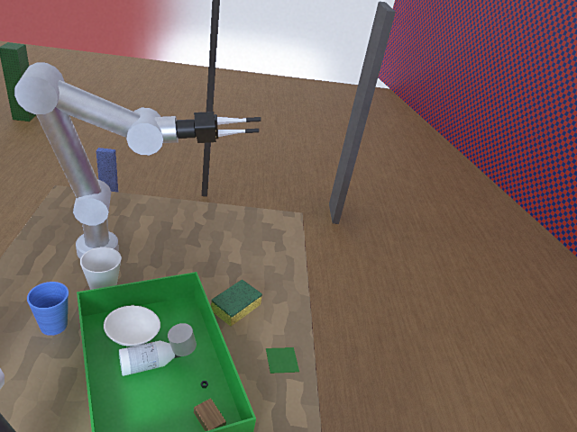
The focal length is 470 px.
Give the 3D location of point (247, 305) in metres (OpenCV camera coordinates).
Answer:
(-0.094, 0.204, 1.053)

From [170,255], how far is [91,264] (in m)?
0.207

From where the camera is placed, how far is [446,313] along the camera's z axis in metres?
2.469

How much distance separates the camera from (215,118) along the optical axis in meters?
0.997

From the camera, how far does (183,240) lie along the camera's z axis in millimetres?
1258

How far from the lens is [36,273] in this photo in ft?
3.516

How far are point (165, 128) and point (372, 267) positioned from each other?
189.8 cm

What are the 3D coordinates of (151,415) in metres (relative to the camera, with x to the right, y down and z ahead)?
(-0.251, 0.364, 0.833)

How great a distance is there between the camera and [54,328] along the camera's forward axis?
925mm

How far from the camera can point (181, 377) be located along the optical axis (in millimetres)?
907

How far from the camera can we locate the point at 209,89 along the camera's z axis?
8.539 ft

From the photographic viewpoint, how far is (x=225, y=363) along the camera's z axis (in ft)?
2.974

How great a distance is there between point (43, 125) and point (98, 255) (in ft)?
1.049

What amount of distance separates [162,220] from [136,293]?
0.342 m

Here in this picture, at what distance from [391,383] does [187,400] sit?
4.560 feet

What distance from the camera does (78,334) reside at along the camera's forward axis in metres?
0.951

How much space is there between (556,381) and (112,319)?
2105 mm

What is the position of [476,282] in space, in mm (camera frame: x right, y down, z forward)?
(1060, 375, 2725)
